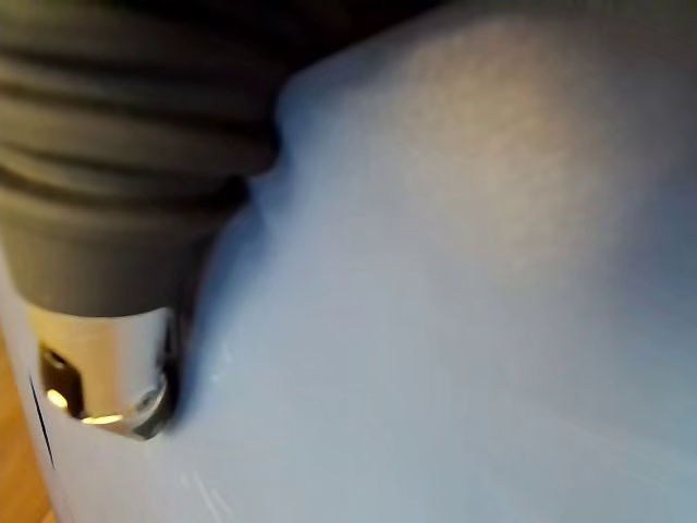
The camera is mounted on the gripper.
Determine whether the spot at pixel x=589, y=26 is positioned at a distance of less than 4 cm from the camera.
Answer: no
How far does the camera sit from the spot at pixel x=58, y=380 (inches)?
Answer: 5.7 in
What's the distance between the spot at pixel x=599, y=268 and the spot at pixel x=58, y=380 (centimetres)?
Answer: 21.3 cm
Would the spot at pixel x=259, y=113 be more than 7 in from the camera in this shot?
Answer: no
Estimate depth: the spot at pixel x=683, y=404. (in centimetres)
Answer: 10.3 cm
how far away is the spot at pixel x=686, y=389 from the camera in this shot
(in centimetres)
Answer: 10.1 cm
